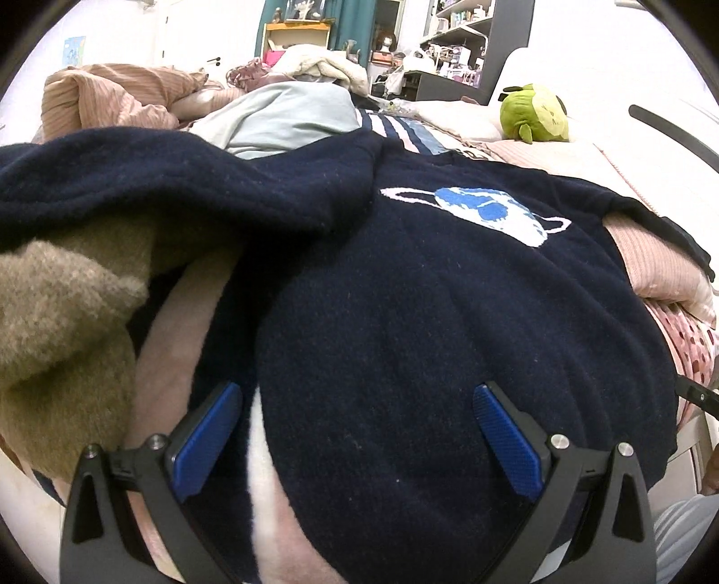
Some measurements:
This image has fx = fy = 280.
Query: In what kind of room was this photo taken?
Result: It was taken in a bedroom, over a bed covered with clothes and bedding.
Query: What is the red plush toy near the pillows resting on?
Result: The plush toy is green, and it's on the bedding.
Query: Of the navy sweater @ column 405, row 315 and the light blue garment @ column 288, row 117, which is a longer way from the camera?
Result: the light blue garment
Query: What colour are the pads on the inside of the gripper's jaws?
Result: Blue
